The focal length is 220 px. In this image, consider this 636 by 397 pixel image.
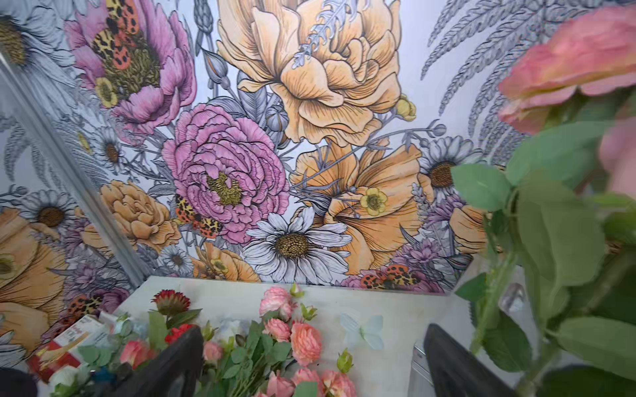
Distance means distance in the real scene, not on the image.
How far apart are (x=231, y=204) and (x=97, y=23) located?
17.07 inches

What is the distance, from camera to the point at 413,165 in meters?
0.45

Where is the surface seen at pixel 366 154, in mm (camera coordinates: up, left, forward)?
(101, -112, 460)

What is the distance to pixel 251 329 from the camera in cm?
49.6

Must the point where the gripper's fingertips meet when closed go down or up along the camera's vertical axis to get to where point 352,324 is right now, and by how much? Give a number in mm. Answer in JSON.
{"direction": "down", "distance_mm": 210}

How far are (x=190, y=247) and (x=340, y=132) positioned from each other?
58.6 cm

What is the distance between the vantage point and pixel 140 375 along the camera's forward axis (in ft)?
0.23

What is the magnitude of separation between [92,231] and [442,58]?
101.5cm

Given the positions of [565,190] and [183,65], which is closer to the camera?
[565,190]

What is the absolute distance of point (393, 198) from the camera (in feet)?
1.61

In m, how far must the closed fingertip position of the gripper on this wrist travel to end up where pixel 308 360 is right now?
0.41

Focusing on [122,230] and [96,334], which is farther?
[122,230]

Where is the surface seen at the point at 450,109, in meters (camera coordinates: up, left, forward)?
(0.160, -0.244, 0.390)

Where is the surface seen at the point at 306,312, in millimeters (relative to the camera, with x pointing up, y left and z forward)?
(-229, 13, 519)

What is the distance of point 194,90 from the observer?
47.6 cm

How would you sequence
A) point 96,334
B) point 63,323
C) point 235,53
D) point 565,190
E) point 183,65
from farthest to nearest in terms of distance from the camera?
point 63,323 → point 96,334 → point 183,65 → point 235,53 → point 565,190

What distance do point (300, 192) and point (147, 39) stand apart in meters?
0.42

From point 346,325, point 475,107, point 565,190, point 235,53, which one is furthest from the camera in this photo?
point 346,325

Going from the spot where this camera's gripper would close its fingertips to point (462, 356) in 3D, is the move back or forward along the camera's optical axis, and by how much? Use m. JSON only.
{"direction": "back", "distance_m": 0.022}

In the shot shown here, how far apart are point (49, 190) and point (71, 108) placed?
0.745ft

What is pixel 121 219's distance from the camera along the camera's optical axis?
729mm

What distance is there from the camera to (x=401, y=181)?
0.47 meters

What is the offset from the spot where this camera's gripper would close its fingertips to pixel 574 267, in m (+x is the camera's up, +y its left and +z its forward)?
(0.022, -0.133, 0.018)

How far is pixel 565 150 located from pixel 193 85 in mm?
566

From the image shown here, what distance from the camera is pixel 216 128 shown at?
50.7 cm

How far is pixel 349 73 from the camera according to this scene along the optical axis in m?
0.40

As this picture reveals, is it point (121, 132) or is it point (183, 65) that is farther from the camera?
point (121, 132)
